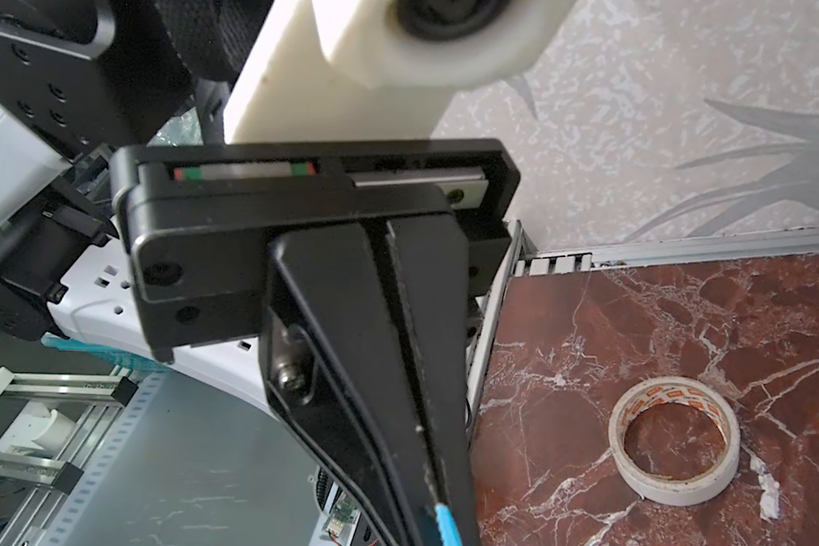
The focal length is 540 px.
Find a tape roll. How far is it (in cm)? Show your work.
Location: (662, 391)
Opposite edges: (674, 377), (674, 505)
Apparent span = 505 - 377 = 128 px
Actual span: about 9.6 cm
Distance = focal length * actual span / apparent span = 540 * 9.6 / 128 = 40.5 cm
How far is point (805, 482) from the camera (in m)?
0.378
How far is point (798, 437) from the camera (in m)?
0.397
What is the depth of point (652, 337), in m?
0.495
